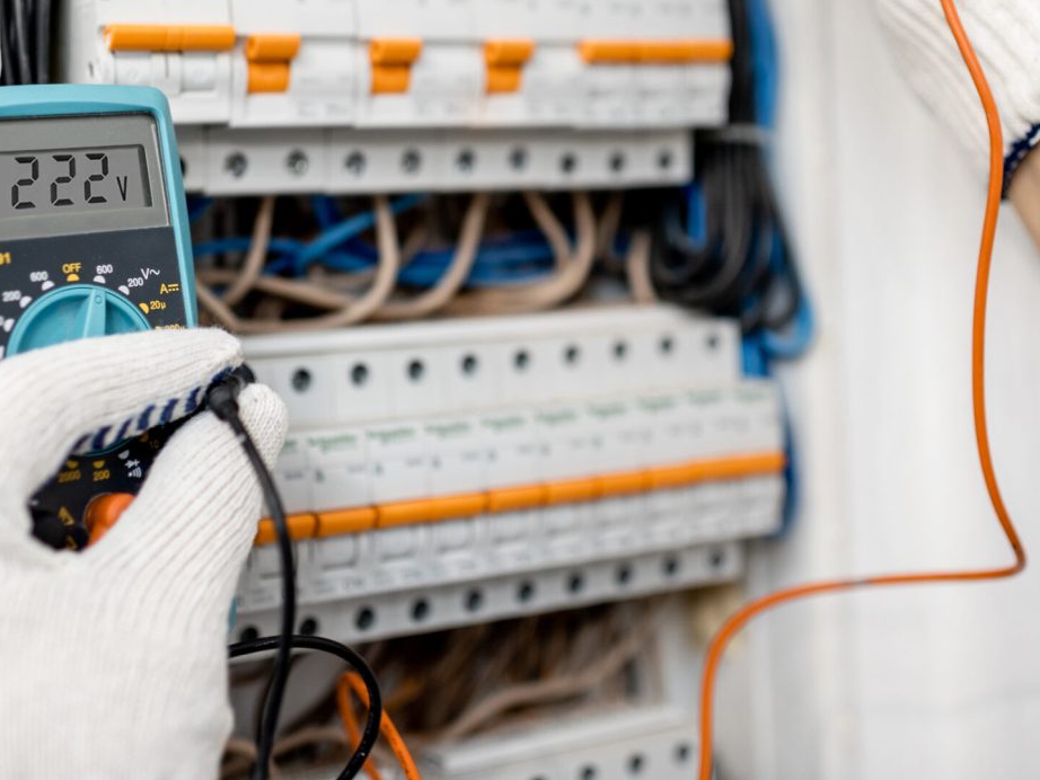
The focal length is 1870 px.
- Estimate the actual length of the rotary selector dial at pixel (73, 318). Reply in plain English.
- Probably 3.1 centimetres.
